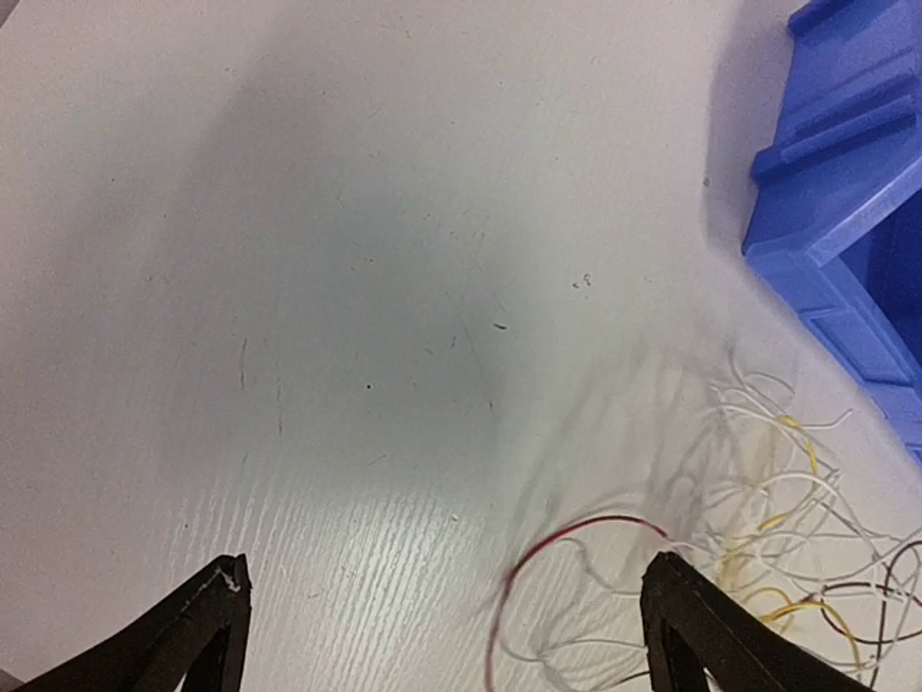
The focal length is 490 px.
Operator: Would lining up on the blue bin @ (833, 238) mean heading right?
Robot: Yes.
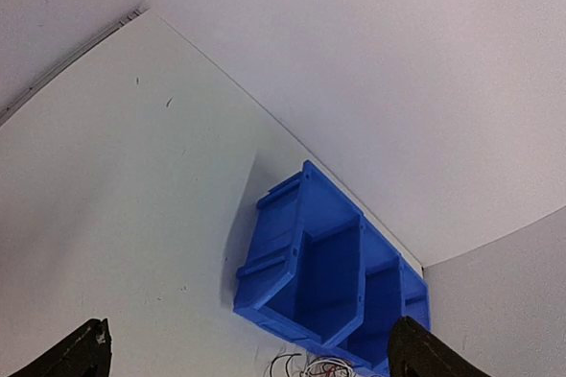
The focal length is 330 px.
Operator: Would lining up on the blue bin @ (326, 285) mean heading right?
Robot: Yes.
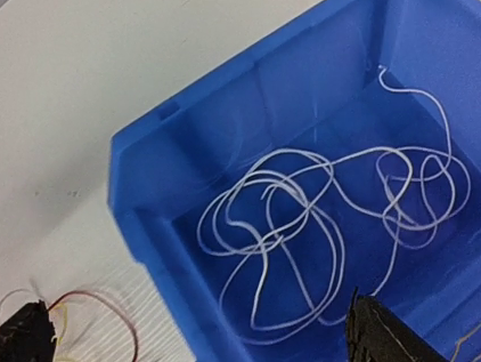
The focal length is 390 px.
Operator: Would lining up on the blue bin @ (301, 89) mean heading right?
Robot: Yes.
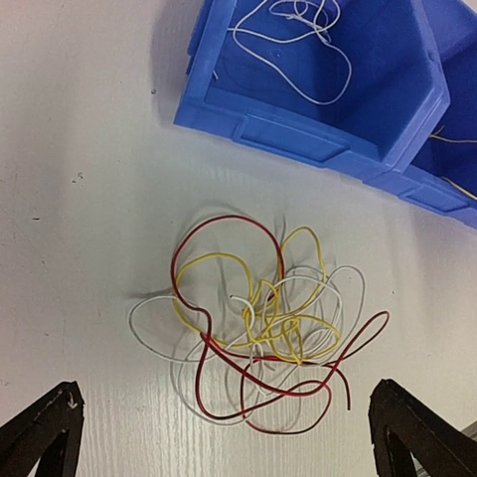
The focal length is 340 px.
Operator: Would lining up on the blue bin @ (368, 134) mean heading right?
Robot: Yes.
